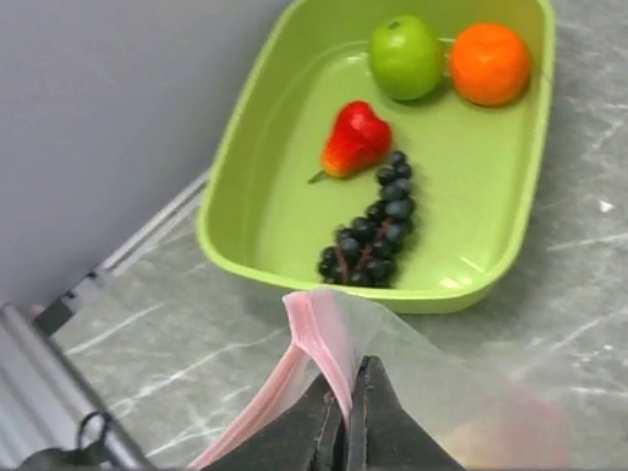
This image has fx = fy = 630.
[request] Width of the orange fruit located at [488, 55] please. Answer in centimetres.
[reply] About 8 cm, judging by the image.
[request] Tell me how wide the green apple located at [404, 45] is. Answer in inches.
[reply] roughly 3 in
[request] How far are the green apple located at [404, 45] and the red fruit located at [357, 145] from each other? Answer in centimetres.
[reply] The distance is about 11 cm.
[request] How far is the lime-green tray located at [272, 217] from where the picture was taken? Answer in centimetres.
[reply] Around 62 cm.
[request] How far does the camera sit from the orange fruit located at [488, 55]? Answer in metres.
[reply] 0.60 m.
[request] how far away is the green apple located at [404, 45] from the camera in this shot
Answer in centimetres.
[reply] Approximately 60 cm.
